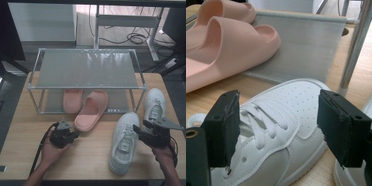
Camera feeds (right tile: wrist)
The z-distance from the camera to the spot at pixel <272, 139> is 5.3 inches.
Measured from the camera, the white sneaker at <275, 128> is 5.6 inches away.
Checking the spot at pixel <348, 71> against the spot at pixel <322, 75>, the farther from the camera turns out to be the spot at pixel <322, 75>.
